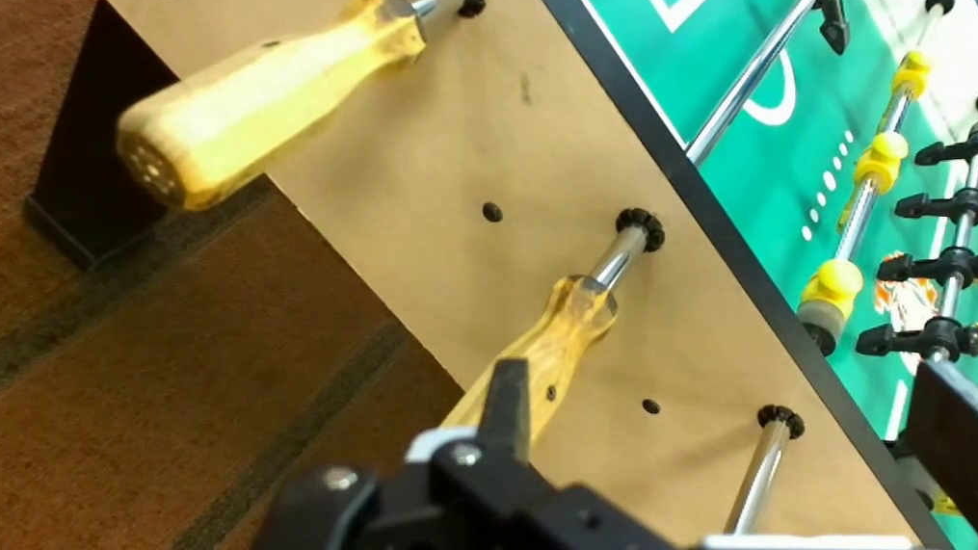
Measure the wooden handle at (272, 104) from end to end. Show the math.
Actual size ≈ 12.4 cm
Edges: (132, 174), (421, 32)
Apparent size = sqrt((421 - 132)^2 + (174 - 32)^2) = 322 px
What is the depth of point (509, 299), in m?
0.48
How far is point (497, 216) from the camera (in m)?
0.43
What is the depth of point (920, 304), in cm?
81.2
